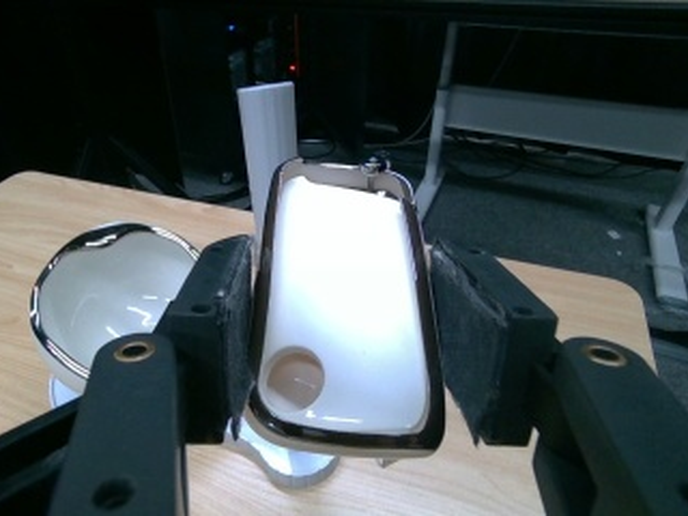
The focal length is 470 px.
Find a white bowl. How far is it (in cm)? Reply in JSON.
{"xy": [110, 278], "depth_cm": 37.2}
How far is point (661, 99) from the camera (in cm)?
156.2
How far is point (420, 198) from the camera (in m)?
1.681
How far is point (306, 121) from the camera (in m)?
2.116
